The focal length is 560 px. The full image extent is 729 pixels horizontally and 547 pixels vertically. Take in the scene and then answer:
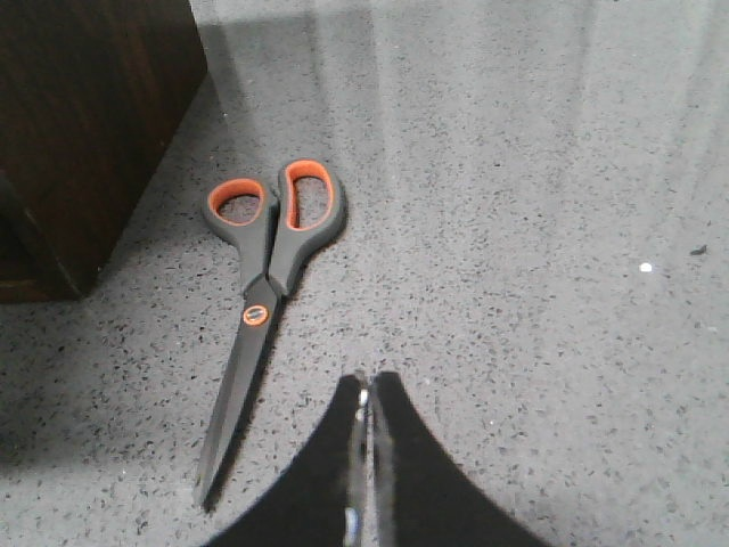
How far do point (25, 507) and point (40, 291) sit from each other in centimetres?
10.5

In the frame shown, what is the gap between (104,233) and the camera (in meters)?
0.290

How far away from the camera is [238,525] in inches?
2.58

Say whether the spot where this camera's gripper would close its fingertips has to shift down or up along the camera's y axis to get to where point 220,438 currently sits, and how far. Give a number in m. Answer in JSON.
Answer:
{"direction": "down", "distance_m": 0.035}

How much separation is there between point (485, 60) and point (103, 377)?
33.9 centimetres

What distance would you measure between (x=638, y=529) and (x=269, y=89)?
36.4 centimetres

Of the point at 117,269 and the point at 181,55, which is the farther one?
the point at 181,55

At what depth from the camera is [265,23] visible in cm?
52.4

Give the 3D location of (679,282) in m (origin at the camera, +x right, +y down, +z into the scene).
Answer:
(0.137, 0.009, 0.248)

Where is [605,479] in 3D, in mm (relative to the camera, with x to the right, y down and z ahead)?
(79, 73, 188)

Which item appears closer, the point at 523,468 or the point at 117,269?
the point at 523,468

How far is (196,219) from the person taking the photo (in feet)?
1.030

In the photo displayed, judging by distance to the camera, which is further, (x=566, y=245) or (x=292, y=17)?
(x=292, y=17)

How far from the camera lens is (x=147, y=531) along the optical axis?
0.624 ft

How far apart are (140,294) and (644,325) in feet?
0.752

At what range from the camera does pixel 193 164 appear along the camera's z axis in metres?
0.355

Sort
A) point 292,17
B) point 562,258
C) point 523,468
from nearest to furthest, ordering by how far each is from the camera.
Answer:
point 523,468 < point 562,258 < point 292,17

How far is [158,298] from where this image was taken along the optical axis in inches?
10.67

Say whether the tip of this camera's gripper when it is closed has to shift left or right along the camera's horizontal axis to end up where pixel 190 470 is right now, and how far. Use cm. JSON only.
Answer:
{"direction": "left", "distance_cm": 6.6}

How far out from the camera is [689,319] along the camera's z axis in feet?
0.762

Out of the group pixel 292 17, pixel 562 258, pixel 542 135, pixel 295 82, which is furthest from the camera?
pixel 292 17

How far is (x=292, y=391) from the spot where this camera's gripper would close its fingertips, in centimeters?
11.4

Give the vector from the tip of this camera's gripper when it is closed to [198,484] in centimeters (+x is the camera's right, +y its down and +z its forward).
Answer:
(-6.1, 4.8, 8.3)

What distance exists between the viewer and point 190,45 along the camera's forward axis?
1.380 feet

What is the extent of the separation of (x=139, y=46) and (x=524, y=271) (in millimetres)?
258

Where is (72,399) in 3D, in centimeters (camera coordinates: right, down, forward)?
(-12.3, 5.7, 23.3)

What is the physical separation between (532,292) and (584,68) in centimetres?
22.6
